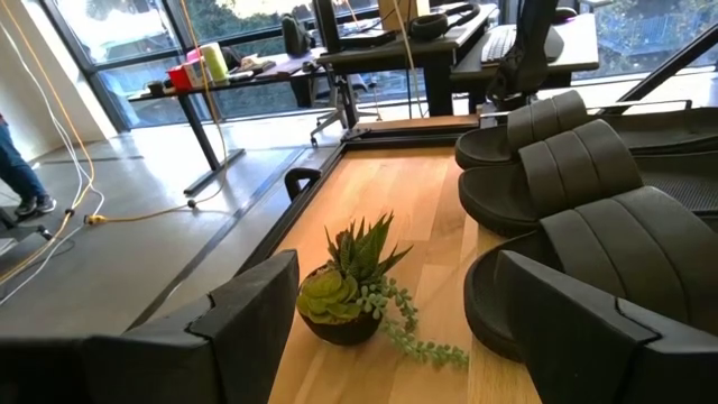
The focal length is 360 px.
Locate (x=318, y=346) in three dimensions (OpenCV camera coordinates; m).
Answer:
(-0.051, 0.163, 0.419)

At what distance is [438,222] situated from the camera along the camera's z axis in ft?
1.87

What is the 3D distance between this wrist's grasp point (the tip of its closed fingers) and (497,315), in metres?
0.13

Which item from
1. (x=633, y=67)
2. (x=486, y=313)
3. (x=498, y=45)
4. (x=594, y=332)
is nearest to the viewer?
(x=594, y=332)

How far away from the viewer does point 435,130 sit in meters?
0.82

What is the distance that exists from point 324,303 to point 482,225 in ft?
0.58

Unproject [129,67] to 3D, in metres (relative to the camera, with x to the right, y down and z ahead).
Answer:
(-2.624, -1.553, 4.046)

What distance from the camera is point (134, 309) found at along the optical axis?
1865 millimetres

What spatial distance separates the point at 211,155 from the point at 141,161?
116.9cm

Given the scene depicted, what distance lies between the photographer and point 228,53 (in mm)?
2542

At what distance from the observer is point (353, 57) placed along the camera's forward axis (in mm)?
1108

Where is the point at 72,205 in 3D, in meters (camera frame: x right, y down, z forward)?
(-2.466, 0.002, 3.050)

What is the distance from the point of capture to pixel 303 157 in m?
3.04

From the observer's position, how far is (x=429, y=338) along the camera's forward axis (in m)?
0.40

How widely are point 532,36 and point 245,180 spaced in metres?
2.61

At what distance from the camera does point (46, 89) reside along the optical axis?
3949 mm

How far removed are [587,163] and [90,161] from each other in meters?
5.00

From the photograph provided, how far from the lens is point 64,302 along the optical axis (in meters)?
2.02

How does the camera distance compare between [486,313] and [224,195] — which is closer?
[486,313]

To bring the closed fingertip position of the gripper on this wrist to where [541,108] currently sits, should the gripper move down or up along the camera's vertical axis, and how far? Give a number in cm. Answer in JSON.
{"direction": "up", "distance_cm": 11.1}

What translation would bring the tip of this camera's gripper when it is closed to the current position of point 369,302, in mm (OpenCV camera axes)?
(-3, 81, 265)

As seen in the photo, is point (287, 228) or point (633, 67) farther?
point (633, 67)

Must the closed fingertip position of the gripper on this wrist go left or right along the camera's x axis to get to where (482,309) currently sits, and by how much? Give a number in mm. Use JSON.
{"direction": "right", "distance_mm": 61}

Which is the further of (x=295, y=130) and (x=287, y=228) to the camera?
(x=295, y=130)

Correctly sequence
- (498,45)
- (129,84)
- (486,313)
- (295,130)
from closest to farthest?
(486,313), (498,45), (295,130), (129,84)

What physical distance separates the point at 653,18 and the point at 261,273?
3316 millimetres

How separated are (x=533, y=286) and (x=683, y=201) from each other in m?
0.25
